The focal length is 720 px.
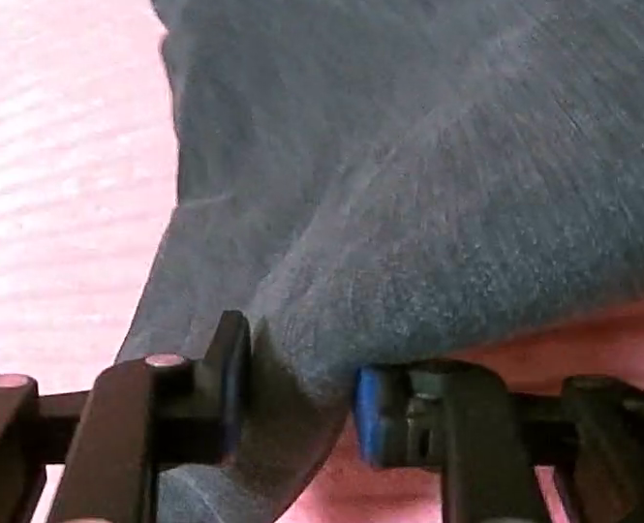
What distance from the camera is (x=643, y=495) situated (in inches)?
2.81

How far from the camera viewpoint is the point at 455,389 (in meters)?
0.10

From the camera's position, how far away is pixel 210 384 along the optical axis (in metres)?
0.11

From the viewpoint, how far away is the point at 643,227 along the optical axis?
0.12 metres

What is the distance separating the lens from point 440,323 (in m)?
0.12
